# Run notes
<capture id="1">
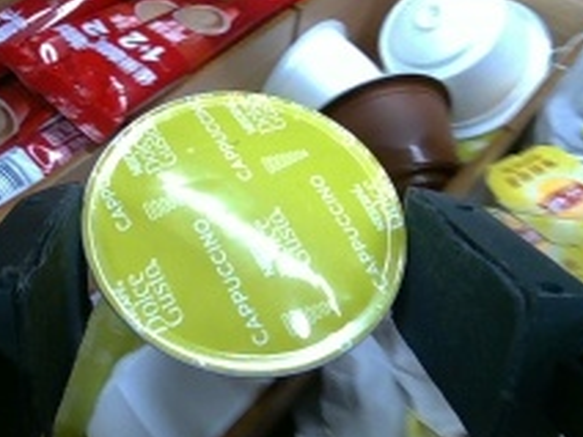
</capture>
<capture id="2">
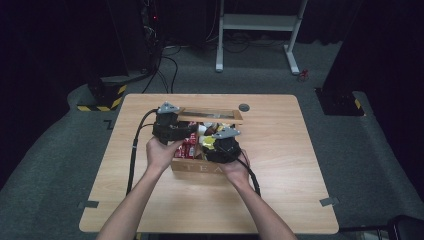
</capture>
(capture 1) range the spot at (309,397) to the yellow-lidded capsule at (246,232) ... 61 millimeters
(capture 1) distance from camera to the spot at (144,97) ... 148 millimeters
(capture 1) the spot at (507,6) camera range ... 194 millimeters
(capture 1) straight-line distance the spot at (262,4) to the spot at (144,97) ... 56 millimeters
